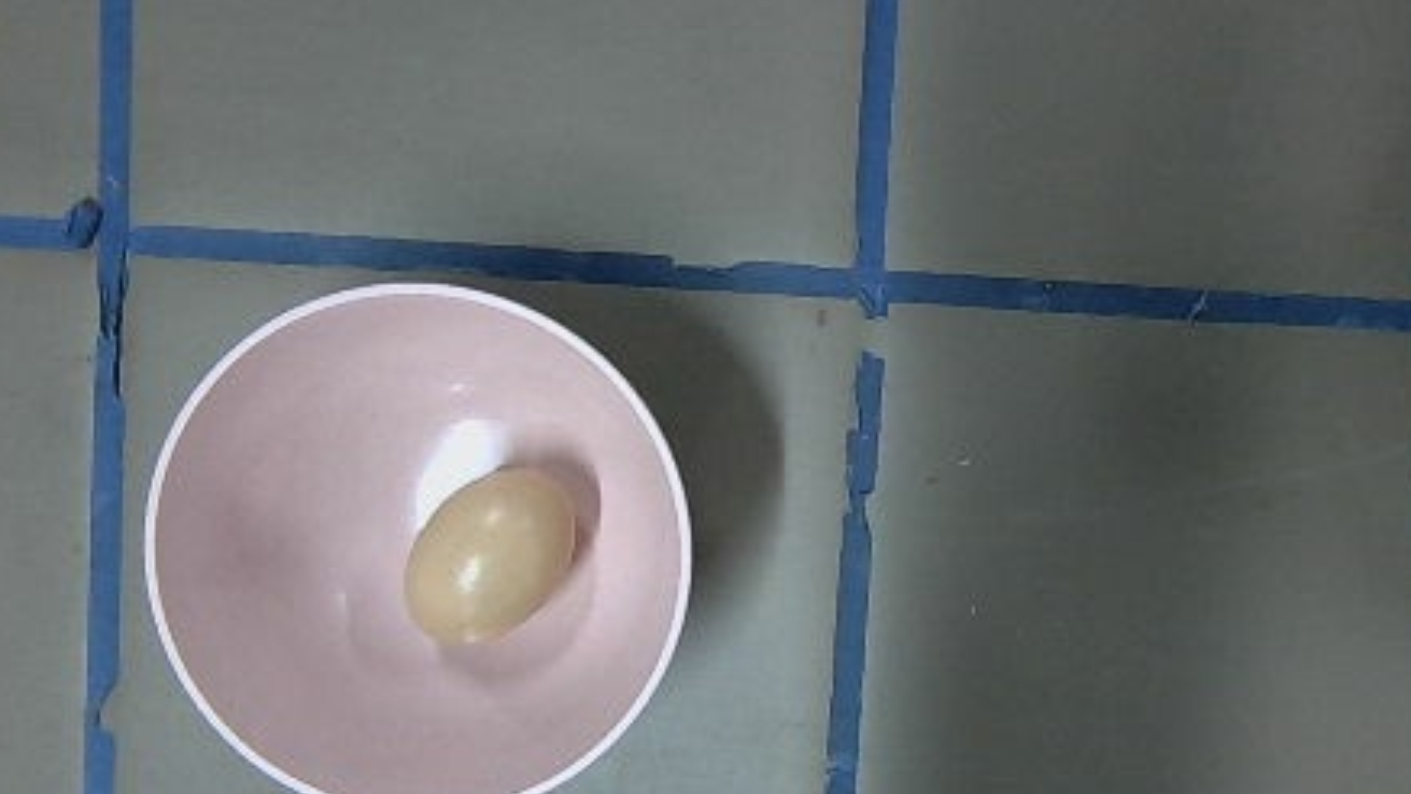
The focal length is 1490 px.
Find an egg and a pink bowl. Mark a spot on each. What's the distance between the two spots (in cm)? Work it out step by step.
Egg: at (489, 556), depth ≈ 44.0 cm
Pink bowl: at (366, 401), depth ≈ 46.0 cm
Difference in the image plane ≈ 6.3 cm
Depth difference = 46.0 - 44.0 = 2.0 cm
Distance = sqrt(difference in the image plane^2 + depth difference^2) = sqrt(6.3^2 + 2.0^2) = 6.6 cm
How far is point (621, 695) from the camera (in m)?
0.43
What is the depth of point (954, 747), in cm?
48.3
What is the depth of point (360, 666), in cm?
46.0
